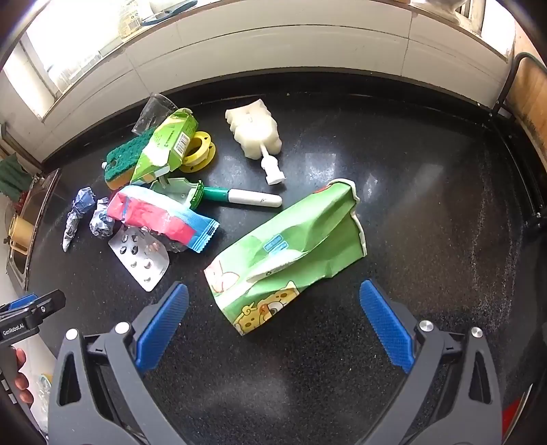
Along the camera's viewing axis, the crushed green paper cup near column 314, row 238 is 17.5 centimetres out.
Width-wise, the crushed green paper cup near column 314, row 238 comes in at 6.8 centimetres.
